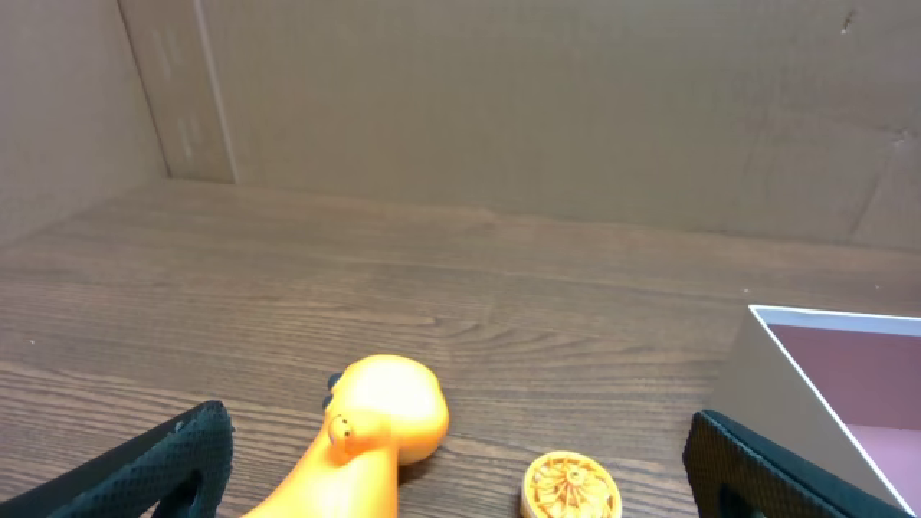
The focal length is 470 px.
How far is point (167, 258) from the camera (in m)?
0.483
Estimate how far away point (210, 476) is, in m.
0.087
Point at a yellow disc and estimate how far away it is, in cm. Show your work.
Pixel: (567, 487)
Edge pixels: (523, 484), (615, 484)
Apparent size = 615 − 523 = 92 px
Actual size ≈ 4.9 cm
Distance from the camera = focal length × actual size ÷ apparent size = 470 × 4.9 ÷ 92 = 25.0 cm
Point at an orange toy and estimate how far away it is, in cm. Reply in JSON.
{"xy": [384, 422], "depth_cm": 23.2}
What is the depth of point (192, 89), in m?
0.602
